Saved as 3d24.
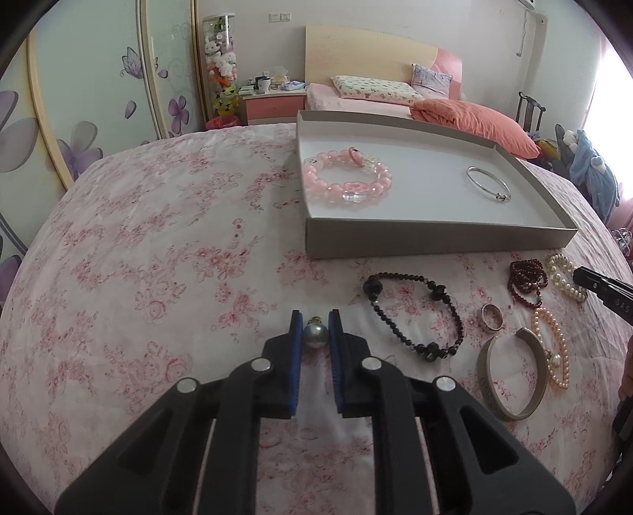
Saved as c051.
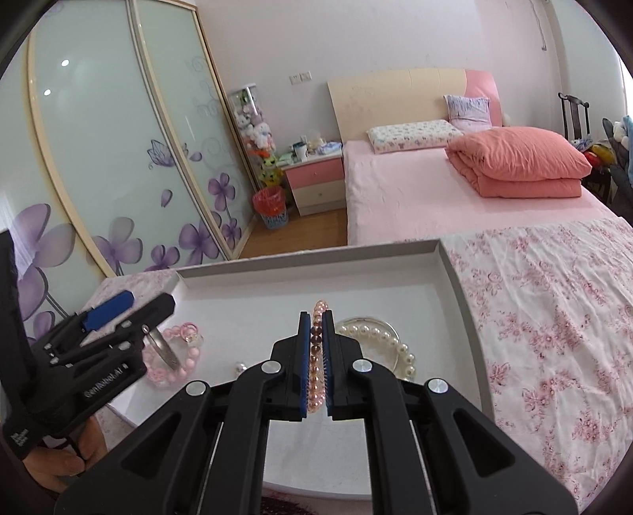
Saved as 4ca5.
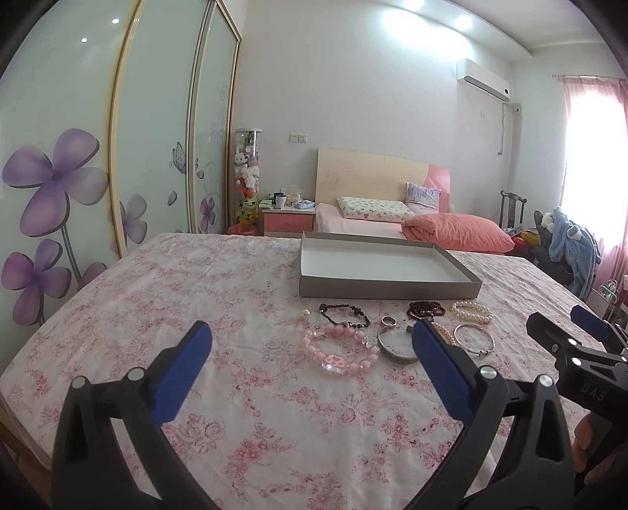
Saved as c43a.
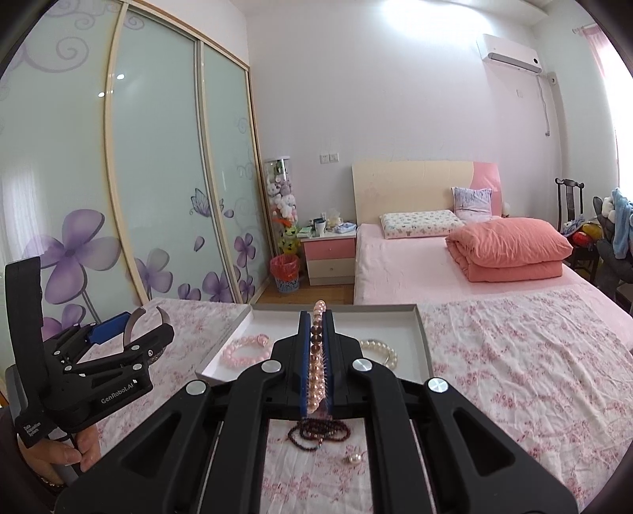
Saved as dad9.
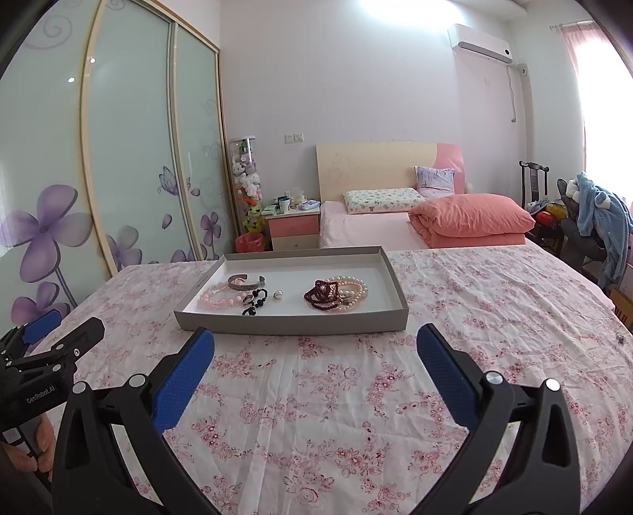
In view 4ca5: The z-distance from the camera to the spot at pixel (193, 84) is 113.1 centimetres.
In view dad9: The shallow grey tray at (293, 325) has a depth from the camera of 29.1 centimetres.
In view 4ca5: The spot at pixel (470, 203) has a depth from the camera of 246.6 centimetres.
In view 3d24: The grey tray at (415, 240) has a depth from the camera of 14.7 centimetres.
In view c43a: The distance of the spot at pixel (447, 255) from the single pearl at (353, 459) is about 143.0 centimetres.
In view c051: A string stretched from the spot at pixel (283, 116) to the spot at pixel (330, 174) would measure 69.3 centimetres.
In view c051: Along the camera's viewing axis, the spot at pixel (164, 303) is 14.5 centimetres out.
